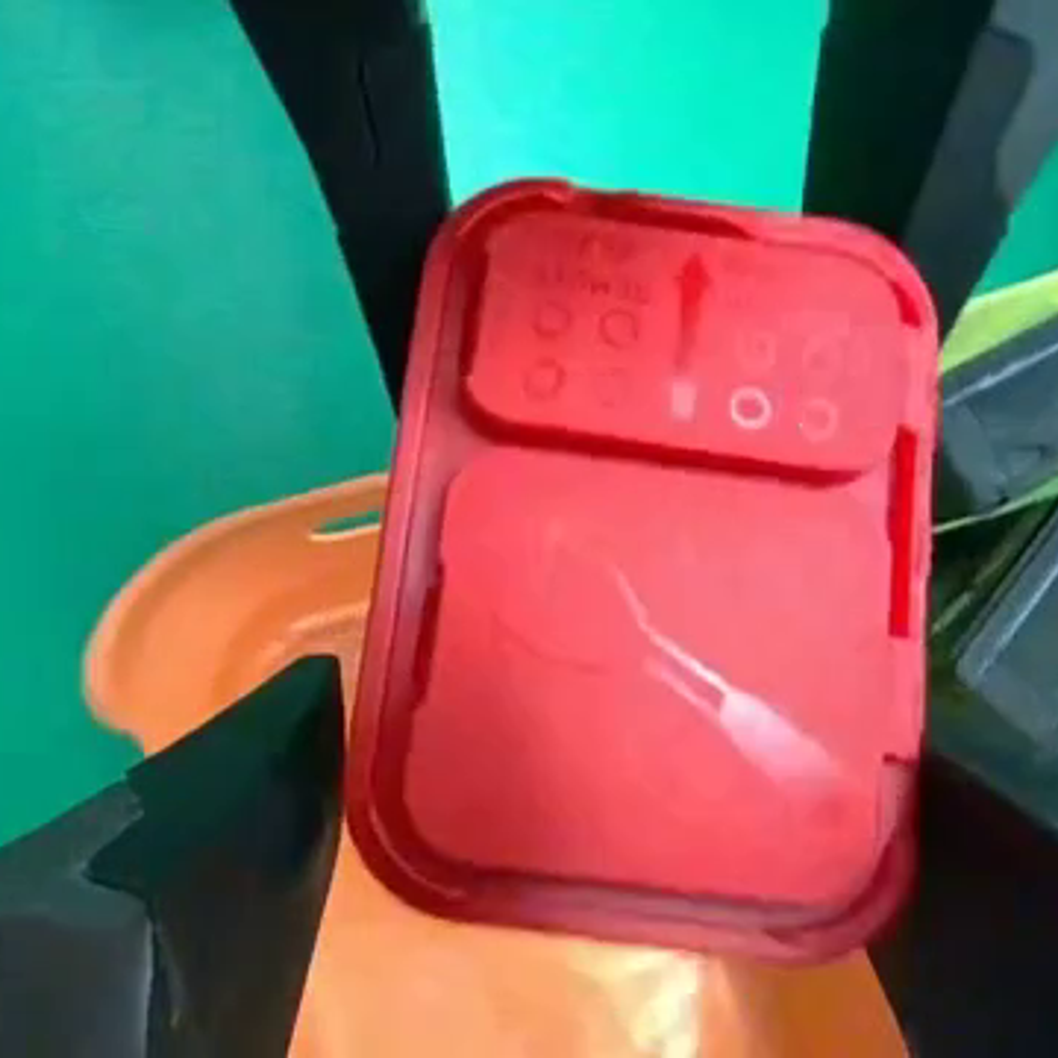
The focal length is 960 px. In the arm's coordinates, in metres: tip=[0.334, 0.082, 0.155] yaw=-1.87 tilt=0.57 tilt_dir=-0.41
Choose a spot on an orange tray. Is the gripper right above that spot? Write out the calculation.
Orange tray: at (430, 985)
Where the gripper would land: (578, 695)
Error right in the image ≈ -0.014 m
Error up in the image ≈ -0.068 m
Image right, in the arm's axes = (cos(yaw), sin(yaw)) = (cos(-1.87), sin(-1.87)) = (-0.295, -0.956)
Image up, in the arm's axes = (-sin(yaw), cos(yaw)) = (0.956, -0.295)
Move = error right × image right + error up × image up = -0.014 × (-0.295, -0.956) + (-0.068) × (0.956, -0.295) = (-0.061, 0.033) m
Target = tip + move = (0.334, 0.082) + (-0.061, 0.033) = (0.273, 0.115) m
Distance to move = √((-0.061)² + 0.033²) = 0.069 m
Lined up (within 0.02 m)? 0.069 ≥ 0.02, so no
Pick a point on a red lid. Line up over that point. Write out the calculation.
Red lid: at (639, 703)
Where the gripper would land: (578, 695)
Error right in the image ≈ 0.001 m
Error up in the image ≈ -0.002 m
Image right, in the arm's axes = (cos(yaw), sin(yaw)) = (cos(-1.87), sin(-1.87)) = (-0.295, -0.956)
Image up, in the arm's axes = (-sin(yaw), cos(yaw)) = (0.956, -0.295)
Move = error right × image right + error up × image up = 0.001 × (-0.295, -0.956) + (-0.002) × (0.956, -0.295) = (-0.002, 0.000) m
Target = tip + move = (0.334, 0.082) + (-0.002, 0.000) = (0.332, 0.082) m
Distance to move = √((-0.002)² + 0.000²) = 0.002 m
Lined up already (within 0.02 m)? 0.002 < 0.02, so yes
